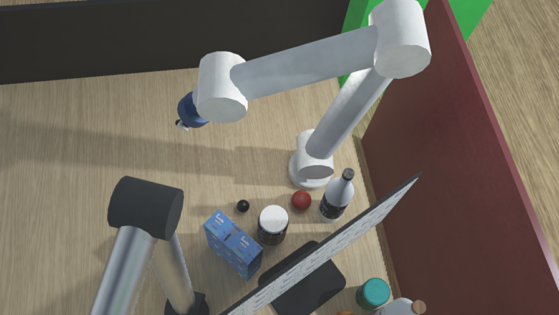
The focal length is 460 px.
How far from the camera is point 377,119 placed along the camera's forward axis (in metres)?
2.19

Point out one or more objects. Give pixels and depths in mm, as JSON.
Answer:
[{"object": "monitor", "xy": [322, 277], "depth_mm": 1356}, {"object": "jar", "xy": [272, 225], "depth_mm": 1285}, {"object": "can", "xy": [372, 294], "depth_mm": 1246}, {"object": "box", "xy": [233, 245], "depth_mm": 1174}]

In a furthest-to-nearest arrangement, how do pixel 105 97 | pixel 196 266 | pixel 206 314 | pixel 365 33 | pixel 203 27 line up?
pixel 105 97 → pixel 203 27 → pixel 196 266 → pixel 206 314 → pixel 365 33

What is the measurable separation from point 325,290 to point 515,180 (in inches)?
23.42

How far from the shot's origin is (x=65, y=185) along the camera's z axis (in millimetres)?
1434

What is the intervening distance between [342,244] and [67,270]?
787mm

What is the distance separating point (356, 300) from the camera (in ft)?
4.37

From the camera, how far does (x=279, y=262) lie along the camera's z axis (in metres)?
1.37

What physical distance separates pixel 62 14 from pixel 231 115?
2.257 feet

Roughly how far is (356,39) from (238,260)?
0.63 meters

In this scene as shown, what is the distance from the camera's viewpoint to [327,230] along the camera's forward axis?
1429 millimetres

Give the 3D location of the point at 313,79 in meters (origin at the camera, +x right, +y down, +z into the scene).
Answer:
(0.070, -0.162, 0.957)

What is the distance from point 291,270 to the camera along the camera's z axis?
959 millimetres

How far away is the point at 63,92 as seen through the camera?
1576 mm

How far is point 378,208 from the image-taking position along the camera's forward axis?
1031 mm

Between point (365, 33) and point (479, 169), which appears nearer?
point (365, 33)

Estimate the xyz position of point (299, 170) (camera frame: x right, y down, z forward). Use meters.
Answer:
(0.058, 0.040, 1.366)

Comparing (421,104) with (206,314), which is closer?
(206,314)
